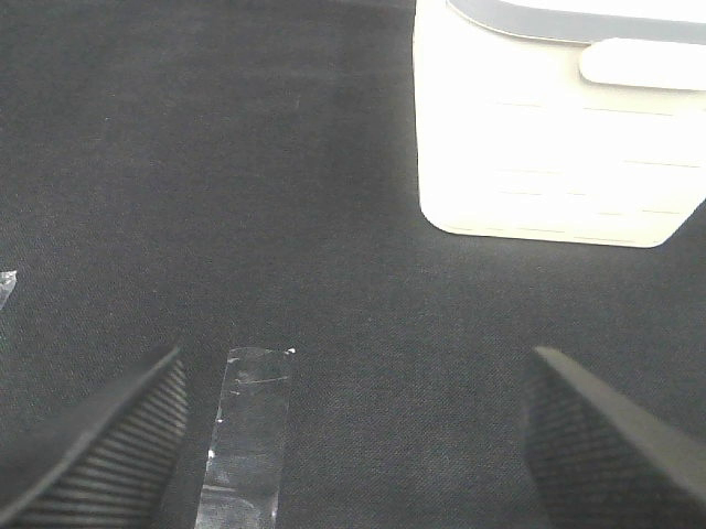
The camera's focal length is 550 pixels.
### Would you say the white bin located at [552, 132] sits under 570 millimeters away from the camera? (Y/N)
Y.

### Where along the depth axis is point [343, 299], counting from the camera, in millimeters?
422 millimeters.

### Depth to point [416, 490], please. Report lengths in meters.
0.339 meters.

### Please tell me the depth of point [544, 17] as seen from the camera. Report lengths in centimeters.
32.1 centimeters.

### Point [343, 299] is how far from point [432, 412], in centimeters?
10.7 centimeters.

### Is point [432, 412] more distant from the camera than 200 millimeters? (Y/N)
Y.

